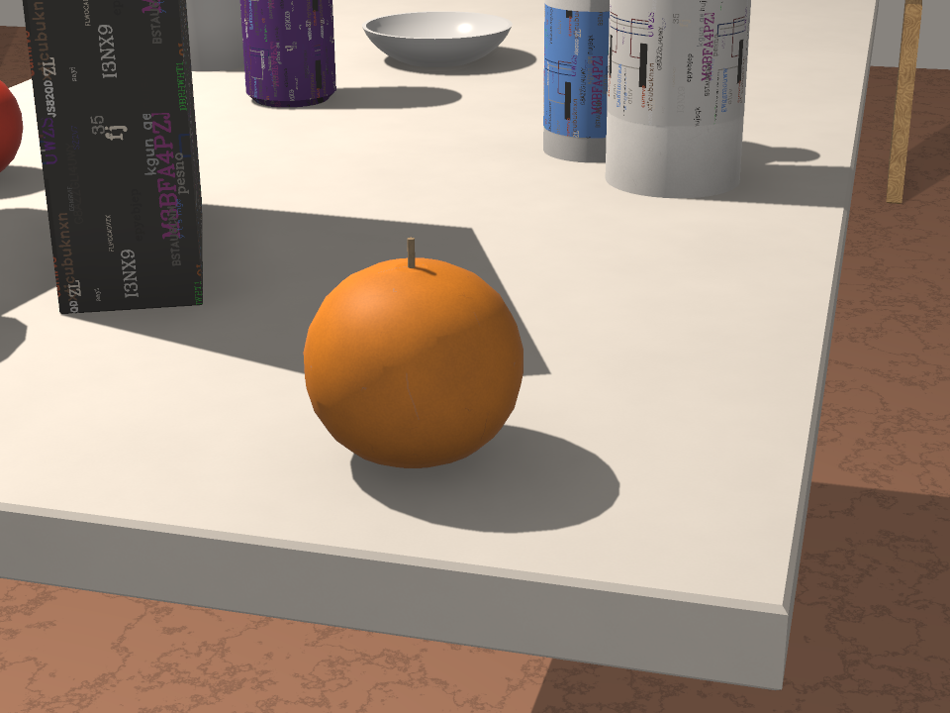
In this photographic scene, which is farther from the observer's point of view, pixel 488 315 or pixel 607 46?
pixel 607 46

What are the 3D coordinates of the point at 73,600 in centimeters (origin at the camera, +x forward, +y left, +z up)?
(201.7, 53.1, -32.3)

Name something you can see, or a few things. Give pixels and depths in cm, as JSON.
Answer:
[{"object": "bowl", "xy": [437, 27], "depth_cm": 121.2}]

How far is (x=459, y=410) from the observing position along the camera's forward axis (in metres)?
0.499

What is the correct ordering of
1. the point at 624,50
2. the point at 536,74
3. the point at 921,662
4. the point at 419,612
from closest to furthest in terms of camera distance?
the point at 419,612
the point at 624,50
the point at 536,74
the point at 921,662

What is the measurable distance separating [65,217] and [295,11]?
1.277 ft

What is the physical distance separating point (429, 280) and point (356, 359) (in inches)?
1.47

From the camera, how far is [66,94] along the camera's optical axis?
63.8 centimetres

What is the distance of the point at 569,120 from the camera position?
893 millimetres

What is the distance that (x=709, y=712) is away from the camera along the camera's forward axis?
1.780m

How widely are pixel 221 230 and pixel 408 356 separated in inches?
12.56

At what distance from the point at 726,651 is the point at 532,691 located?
1.398 m

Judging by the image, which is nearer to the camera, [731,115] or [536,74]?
[731,115]

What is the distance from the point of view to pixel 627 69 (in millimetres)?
818

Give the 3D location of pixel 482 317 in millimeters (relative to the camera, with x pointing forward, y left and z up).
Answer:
(505, -2, 13)

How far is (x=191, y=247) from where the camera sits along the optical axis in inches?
26.46

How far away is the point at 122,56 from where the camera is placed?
63.6cm

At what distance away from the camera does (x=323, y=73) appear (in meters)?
1.031
